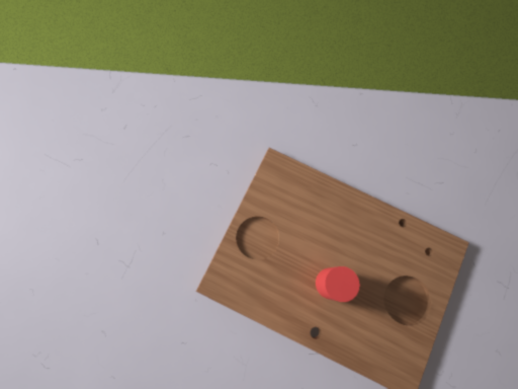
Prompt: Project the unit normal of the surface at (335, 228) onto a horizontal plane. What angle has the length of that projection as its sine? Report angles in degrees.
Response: About 0 degrees

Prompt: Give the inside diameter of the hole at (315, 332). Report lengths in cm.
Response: About 1 centimetre

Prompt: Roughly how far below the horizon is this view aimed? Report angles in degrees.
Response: About 77 degrees

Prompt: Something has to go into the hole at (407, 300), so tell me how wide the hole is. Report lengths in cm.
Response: About 4 centimetres

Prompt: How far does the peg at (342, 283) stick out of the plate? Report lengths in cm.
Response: About 3 centimetres

